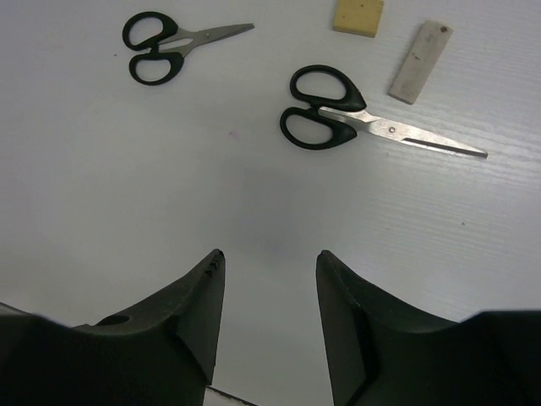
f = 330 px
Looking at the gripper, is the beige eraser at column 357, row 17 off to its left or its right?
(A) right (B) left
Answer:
(A) right
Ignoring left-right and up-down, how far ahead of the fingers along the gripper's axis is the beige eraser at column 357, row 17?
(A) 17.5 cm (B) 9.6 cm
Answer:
(A) 17.5 cm
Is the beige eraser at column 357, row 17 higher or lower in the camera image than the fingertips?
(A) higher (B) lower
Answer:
(A) higher
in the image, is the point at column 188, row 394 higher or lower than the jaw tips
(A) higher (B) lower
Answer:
(B) lower
